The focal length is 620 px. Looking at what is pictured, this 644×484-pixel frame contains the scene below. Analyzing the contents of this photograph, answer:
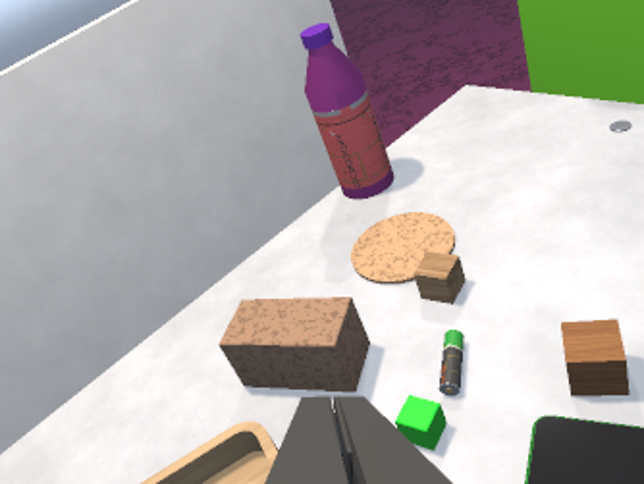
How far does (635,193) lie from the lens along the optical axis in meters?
0.543

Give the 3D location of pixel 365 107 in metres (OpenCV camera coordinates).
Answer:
(0.043, -0.137, 0.621)

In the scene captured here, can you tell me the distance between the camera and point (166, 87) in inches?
31.07

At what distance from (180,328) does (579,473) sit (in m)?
0.374

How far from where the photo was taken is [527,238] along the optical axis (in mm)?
544

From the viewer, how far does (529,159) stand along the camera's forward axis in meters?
0.632

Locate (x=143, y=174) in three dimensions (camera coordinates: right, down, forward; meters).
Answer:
(-0.238, -0.091, 0.804)

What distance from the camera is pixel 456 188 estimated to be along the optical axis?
63.4 centimetres

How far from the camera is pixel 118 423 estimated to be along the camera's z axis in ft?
1.734

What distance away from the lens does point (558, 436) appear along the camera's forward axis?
388mm

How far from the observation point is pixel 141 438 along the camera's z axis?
1.660 ft
